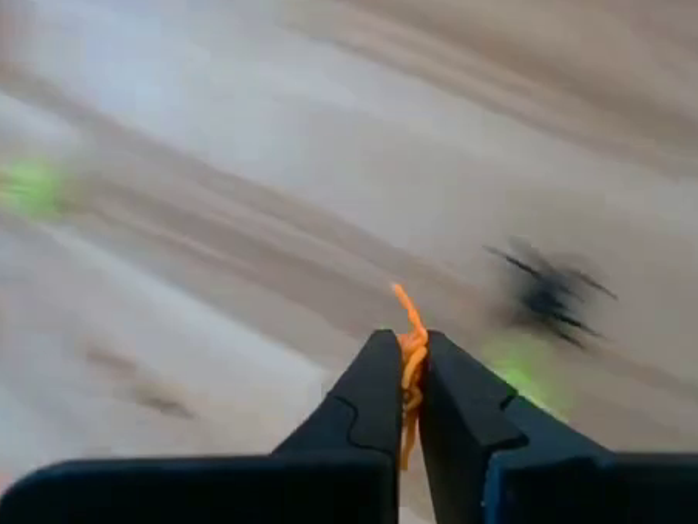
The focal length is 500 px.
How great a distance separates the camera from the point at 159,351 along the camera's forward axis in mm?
211

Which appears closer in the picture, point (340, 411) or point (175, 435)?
point (340, 411)

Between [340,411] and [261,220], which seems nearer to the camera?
[340,411]

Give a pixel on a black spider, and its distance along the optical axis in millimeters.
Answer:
[548,289], 145 millimeters

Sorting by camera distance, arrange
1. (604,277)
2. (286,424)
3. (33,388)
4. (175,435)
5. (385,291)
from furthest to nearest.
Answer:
(33,388) → (175,435) → (286,424) → (385,291) → (604,277)

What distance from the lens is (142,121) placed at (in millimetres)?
198

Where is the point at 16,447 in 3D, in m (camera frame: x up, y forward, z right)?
(-0.096, 0.263, -0.173)

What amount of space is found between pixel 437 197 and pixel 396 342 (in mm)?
69

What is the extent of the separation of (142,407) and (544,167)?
0.189m

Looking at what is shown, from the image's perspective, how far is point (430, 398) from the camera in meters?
0.085

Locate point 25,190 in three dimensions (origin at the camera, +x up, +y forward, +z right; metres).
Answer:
(0.032, 0.232, -0.147)

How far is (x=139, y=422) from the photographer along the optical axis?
22.3 cm

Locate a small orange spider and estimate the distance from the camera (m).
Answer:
[408,359], 0.090 m

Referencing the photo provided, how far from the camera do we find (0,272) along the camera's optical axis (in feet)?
0.812

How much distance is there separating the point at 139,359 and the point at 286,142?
0.116m

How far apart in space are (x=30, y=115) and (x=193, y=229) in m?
0.100

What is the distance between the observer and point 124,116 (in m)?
0.202

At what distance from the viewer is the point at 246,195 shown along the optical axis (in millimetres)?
183

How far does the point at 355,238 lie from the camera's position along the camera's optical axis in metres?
0.168
